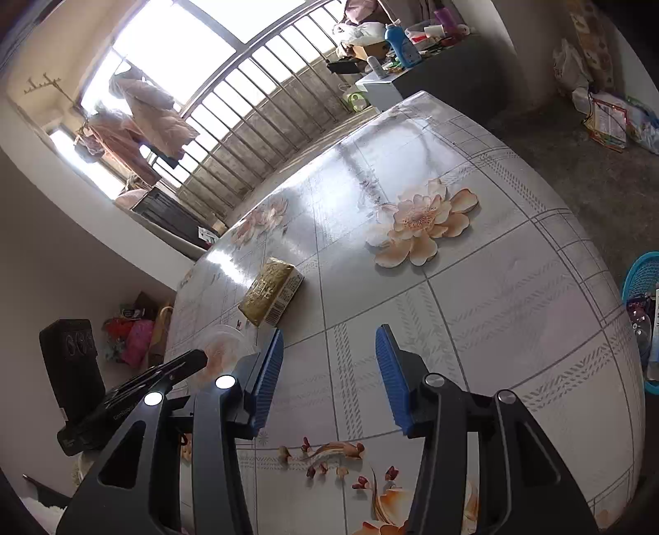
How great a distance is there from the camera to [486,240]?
0.540 feet

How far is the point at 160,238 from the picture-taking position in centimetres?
131.2

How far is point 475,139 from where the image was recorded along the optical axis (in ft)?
0.72

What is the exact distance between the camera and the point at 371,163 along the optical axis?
31.8 cm

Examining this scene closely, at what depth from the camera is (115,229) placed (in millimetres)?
1011

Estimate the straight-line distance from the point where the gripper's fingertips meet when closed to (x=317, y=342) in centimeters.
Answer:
9.5

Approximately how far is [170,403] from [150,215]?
5.878 ft

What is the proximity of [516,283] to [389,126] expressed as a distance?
31.4cm

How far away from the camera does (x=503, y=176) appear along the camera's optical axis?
0.18 metres

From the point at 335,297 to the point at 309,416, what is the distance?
110 mm

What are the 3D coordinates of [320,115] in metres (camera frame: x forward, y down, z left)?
(1.976, -1.418, 0.065)

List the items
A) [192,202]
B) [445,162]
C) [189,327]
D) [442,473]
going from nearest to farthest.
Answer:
[442,473] → [445,162] → [189,327] → [192,202]

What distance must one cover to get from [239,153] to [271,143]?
31.5 centimetres

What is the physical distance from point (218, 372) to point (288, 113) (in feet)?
7.37

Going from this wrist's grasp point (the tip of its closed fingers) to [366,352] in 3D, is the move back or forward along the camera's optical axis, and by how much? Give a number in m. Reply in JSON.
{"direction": "forward", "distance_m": 0.056}

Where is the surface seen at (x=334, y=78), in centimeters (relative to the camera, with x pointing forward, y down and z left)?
(172.5, -168.2, -5.9)

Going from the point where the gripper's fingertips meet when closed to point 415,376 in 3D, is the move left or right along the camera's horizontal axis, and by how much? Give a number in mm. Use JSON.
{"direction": "right", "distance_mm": 31}

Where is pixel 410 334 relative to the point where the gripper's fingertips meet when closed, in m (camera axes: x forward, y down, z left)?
(0.040, 0.008, -0.058)

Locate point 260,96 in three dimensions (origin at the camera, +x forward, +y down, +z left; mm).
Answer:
(1746, -1518, 580)

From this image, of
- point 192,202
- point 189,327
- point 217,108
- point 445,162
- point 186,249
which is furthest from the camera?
point 192,202

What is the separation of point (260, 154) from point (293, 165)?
0.42 metres

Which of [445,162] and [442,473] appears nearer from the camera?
[442,473]

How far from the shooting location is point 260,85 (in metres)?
1.67

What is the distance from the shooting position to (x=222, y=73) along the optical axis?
1.49 meters

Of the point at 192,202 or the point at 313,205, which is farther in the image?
the point at 192,202

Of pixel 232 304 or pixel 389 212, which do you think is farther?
pixel 232 304

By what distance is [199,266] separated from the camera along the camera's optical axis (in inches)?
22.63
